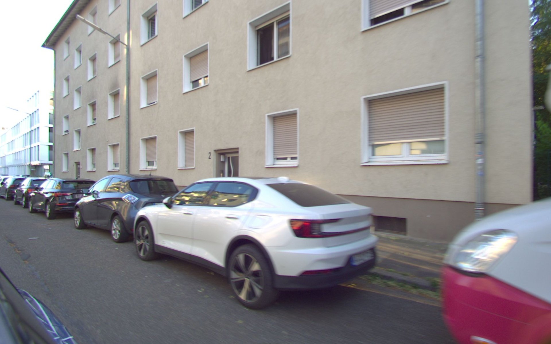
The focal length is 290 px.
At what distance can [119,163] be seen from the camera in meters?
16.4

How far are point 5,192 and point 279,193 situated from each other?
839 inches

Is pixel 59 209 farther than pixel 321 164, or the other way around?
pixel 59 209

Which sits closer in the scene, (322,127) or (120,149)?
(322,127)

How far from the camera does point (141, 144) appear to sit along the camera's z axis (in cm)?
1484

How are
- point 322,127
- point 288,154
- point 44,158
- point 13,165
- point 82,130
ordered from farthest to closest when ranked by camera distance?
point 13,165 → point 44,158 → point 82,130 → point 288,154 → point 322,127

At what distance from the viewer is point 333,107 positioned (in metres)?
7.27

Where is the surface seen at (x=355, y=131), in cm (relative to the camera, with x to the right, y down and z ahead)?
(203, -92, 686)

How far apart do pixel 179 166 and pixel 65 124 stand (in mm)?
18984

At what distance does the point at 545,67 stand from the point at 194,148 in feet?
34.0

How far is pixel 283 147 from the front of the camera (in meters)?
8.73

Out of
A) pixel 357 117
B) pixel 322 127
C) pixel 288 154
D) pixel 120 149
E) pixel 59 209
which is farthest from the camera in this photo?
pixel 120 149

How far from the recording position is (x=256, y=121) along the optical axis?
909 cm

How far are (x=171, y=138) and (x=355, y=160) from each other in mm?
8599

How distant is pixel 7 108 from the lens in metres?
32.1

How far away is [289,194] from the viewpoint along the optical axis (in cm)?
346

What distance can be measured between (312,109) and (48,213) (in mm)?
9478

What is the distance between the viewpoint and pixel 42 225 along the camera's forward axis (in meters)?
8.66

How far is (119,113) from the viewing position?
16.5 m

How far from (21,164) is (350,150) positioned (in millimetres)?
86368

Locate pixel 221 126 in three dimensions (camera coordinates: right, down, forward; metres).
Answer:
(-1.76, -1.54, 10.21)

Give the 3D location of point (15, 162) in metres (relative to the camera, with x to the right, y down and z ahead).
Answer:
(-65.31, -2.18, 73.10)
